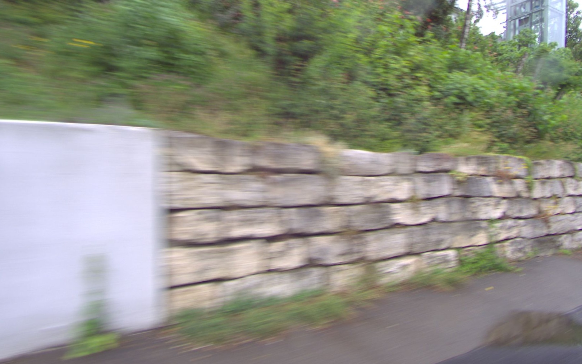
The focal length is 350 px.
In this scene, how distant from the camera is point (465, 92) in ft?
22.8

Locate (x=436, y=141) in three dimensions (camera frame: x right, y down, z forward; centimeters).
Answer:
(246, -66, 598)

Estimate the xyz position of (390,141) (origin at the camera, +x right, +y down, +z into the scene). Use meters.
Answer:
(1.61, -0.64, 5.75)

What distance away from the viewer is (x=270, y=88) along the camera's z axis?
4.97 m

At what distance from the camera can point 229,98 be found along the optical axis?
452cm

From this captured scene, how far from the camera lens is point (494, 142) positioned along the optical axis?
675 cm

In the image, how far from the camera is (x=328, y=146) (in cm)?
413

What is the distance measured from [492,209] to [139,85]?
18.0ft

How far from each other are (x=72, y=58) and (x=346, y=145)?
3331 millimetres

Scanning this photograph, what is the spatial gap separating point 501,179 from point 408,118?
6.02ft

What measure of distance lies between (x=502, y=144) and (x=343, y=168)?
448 cm

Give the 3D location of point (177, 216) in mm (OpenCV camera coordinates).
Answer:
(-983, 285, 3077)

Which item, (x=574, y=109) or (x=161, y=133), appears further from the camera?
(x=574, y=109)

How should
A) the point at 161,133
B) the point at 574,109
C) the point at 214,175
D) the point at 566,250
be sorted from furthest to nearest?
the point at 574,109
the point at 566,250
the point at 214,175
the point at 161,133

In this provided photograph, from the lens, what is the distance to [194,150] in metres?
3.23

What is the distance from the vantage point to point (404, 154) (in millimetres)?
4816

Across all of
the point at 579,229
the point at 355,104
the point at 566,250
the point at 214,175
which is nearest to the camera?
the point at 214,175

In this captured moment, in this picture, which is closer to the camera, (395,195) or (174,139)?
(174,139)

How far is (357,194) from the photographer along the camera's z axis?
4398 millimetres

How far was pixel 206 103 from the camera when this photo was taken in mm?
4404

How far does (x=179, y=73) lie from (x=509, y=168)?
213 inches

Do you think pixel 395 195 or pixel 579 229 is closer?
pixel 395 195

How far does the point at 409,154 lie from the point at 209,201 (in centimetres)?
293
